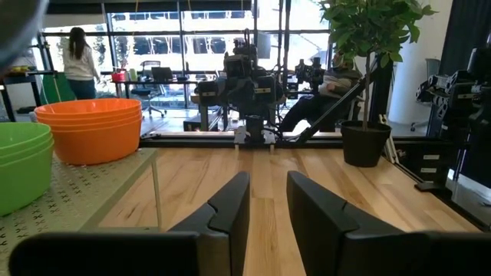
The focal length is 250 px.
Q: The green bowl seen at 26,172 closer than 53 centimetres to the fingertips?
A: Yes.
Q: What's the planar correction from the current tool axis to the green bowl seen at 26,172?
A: Left 19.4 centimetres, down 3.9 centimetres.
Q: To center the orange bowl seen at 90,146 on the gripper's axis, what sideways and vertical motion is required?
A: Left 19.3 centimetres, down 4.9 centimetres.
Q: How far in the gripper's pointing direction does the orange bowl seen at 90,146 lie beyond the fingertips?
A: 17.0 centimetres.
